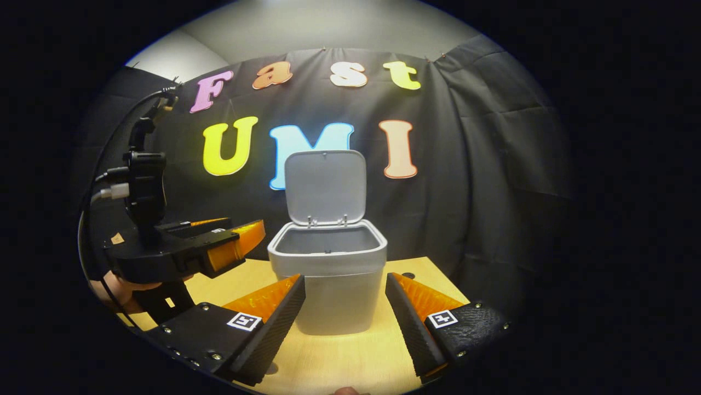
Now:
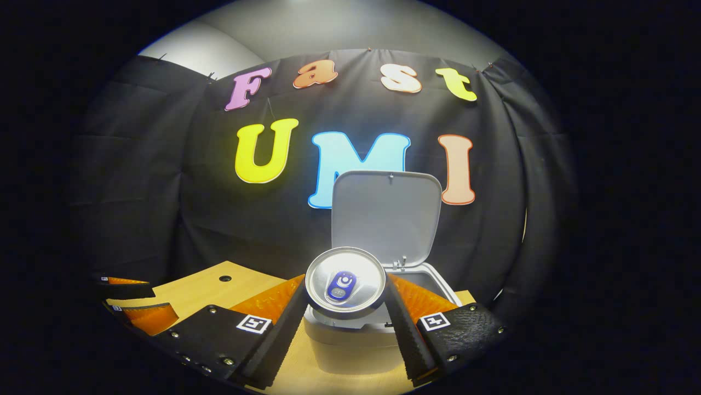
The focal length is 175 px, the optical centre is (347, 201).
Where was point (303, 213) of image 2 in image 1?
[266, 196]
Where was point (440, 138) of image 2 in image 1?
[381, 123]
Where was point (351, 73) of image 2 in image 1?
[305, 72]
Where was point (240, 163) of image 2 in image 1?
[207, 159]
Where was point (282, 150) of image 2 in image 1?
[244, 145]
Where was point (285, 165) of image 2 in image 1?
[248, 158]
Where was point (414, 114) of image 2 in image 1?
[358, 105]
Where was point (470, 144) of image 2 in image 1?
[410, 126]
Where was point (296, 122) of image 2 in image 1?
[255, 119]
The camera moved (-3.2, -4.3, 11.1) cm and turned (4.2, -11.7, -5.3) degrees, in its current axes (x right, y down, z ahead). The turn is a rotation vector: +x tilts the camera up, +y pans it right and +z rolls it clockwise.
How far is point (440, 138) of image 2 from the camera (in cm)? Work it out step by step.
Match in image 1: (381, 123)
Lens distortion: too large to triangulate
Depth ~ 55.2 cm
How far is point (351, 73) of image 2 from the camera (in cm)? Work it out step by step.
Match in image 1: (305, 72)
Lens distortion: too large to triangulate
Depth ~ 60.0 cm
